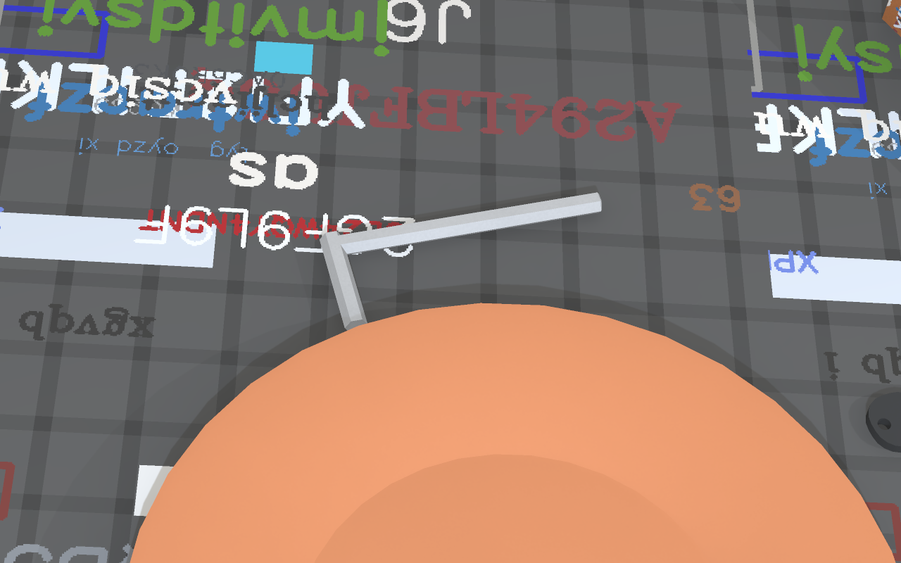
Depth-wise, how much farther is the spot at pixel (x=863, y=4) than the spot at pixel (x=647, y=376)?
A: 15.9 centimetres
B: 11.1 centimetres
B
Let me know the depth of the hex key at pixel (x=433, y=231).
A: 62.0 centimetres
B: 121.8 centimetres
A
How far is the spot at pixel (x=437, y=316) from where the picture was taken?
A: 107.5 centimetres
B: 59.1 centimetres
B
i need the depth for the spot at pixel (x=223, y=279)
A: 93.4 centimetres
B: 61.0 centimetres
B
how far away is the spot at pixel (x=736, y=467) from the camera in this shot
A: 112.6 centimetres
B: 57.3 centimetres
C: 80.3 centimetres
B
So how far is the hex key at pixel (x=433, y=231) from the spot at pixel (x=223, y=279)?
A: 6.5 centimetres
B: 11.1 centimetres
A
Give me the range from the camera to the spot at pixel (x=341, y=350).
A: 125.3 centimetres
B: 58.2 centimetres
B
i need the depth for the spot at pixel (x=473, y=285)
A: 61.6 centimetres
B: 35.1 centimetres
A
